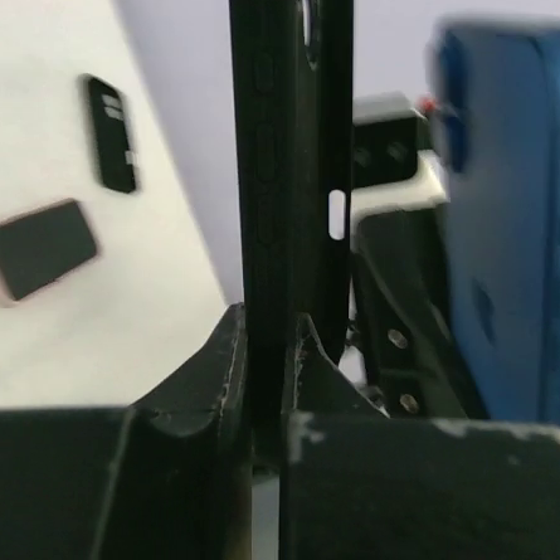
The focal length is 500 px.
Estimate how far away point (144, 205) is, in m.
0.687
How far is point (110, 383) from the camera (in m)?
0.535
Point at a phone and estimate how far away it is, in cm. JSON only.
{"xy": [30, 251], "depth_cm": 46.3}
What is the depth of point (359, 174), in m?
0.256
